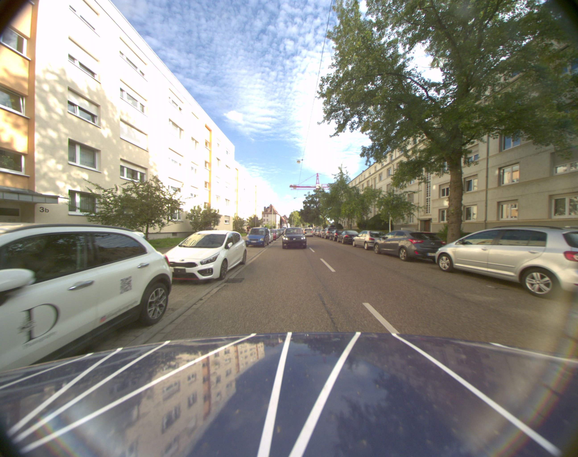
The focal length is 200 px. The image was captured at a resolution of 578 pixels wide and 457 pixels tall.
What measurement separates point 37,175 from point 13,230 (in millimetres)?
2758

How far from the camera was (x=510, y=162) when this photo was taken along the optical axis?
676 inches

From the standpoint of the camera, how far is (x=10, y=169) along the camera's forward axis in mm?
9392

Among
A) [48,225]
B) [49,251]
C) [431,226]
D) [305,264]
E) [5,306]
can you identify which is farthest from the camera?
[431,226]

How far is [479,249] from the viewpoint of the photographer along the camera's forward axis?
5.79m

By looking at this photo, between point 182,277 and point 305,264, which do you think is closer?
point 182,277

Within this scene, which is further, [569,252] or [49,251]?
[569,252]

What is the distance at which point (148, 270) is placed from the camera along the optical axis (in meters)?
3.21

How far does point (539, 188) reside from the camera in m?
15.0

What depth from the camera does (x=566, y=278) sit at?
13.0 feet

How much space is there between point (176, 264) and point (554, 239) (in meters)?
8.78

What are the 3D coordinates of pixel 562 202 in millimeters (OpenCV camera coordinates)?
(19213, -1955, 14314)

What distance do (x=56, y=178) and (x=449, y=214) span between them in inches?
883

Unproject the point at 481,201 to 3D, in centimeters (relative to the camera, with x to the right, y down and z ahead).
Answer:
(1859, -280, 1970)

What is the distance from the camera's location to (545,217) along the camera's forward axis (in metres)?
14.7

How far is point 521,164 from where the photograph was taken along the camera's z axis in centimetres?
1629

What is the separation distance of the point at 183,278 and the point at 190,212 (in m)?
19.8

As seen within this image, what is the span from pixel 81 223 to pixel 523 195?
102 feet

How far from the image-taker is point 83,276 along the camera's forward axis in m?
2.24

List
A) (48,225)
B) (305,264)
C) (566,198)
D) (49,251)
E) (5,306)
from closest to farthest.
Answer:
(5,306)
(49,251)
(305,264)
(48,225)
(566,198)

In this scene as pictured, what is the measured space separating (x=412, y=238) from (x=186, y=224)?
69.2 ft

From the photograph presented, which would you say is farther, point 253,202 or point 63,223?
point 253,202

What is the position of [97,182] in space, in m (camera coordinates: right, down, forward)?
(-11.86, -2.93, 12.48)
